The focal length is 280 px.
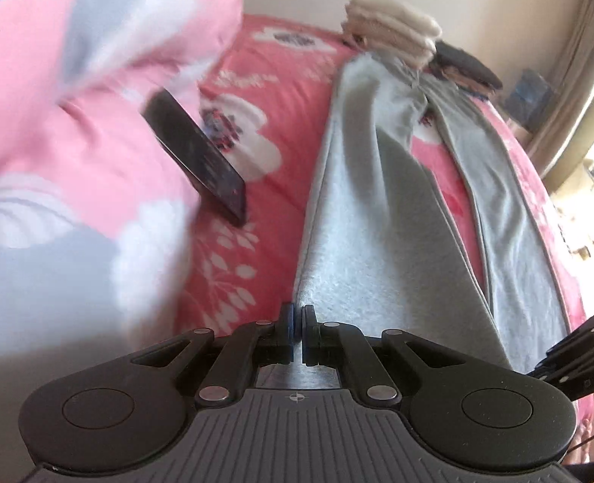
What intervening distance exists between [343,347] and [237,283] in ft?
0.586

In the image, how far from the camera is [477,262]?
338 mm

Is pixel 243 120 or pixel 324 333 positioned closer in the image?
pixel 324 333

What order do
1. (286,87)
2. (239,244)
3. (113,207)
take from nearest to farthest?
(113,207)
(239,244)
(286,87)

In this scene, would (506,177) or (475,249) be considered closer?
(475,249)

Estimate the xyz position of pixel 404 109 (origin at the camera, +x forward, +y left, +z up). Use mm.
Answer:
(525, -228, 281)

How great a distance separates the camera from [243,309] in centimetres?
23.9

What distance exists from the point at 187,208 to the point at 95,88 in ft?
0.427

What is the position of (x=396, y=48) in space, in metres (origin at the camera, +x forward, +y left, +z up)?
(0.724, -0.321, 0.629)

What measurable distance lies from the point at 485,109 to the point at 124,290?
1.080 m

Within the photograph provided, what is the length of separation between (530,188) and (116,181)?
76.4 centimetres

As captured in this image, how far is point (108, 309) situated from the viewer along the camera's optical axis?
0.392 feet

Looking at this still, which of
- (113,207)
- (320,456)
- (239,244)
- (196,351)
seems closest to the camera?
(320,456)

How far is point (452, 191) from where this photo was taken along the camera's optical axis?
415mm

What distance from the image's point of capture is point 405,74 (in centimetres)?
66.4

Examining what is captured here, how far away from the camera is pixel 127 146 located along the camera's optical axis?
15.4 centimetres

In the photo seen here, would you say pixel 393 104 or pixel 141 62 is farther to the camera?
pixel 393 104

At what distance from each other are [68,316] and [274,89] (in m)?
0.488

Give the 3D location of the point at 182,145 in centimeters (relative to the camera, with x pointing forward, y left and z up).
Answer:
(23.0, 10.3, 8.6)

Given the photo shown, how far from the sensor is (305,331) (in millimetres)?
109

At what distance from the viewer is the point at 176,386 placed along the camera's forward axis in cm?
6.2

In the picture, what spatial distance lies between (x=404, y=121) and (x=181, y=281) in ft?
1.603

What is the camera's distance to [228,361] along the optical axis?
2.94 inches
